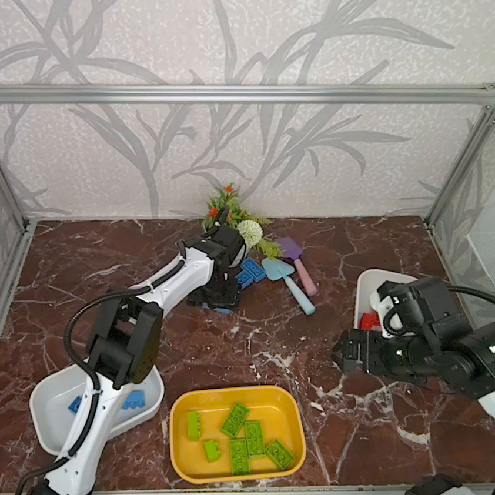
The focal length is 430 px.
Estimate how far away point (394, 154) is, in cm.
111.7
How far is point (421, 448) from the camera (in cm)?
84.4
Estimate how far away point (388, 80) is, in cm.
96.2
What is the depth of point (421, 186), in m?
1.192
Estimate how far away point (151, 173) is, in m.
1.152
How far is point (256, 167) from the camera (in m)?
1.147
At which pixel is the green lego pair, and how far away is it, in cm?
(253, 445), 81.9 cm
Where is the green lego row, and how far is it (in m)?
(212, 450), 0.810 m
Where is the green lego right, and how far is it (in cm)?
(234, 420), 85.2 cm
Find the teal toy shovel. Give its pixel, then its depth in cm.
(275, 270), 109.0 cm
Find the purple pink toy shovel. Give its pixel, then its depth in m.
(291, 248), 1.162 m
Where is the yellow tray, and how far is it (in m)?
(218, 434), 0.846 m
